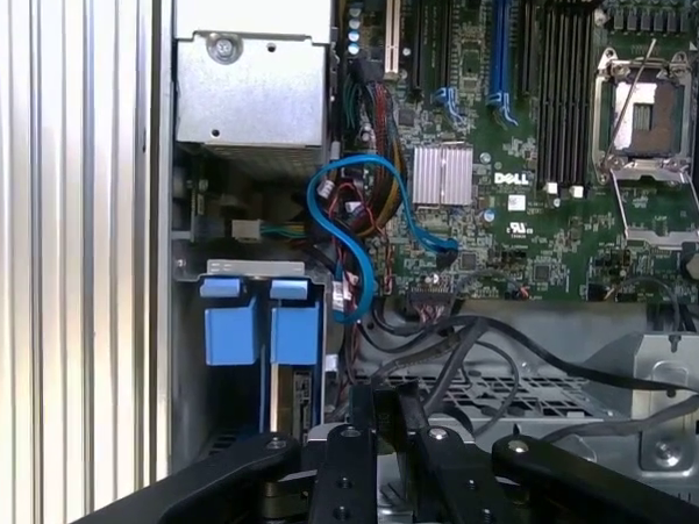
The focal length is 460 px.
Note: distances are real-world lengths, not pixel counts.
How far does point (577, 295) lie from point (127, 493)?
38.8 centimetres

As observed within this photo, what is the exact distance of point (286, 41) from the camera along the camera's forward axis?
0.194 meters

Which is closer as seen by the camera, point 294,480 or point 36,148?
point 294,480

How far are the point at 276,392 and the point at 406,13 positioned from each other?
28.3 centimetres

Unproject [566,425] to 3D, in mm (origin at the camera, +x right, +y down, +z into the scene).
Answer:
(131, 98, 275)

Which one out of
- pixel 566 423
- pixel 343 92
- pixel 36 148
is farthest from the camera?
pixel 36 148

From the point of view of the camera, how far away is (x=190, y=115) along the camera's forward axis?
0.633 ft

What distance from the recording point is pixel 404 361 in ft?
1.162

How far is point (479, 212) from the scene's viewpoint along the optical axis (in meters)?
0.350

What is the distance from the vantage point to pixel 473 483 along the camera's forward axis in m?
0.089

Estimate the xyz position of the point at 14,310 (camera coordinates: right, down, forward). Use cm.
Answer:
(-25.5, 3.7, 34.3)

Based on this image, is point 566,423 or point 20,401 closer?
point 566,423

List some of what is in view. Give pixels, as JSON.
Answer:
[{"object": "blue data cable", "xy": [362, 263]}]

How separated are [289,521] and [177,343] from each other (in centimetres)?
13.5

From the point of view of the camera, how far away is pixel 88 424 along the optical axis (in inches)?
13.86

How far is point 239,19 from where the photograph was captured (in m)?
0.191

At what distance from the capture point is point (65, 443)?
1.152ft

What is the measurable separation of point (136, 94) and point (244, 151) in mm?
193
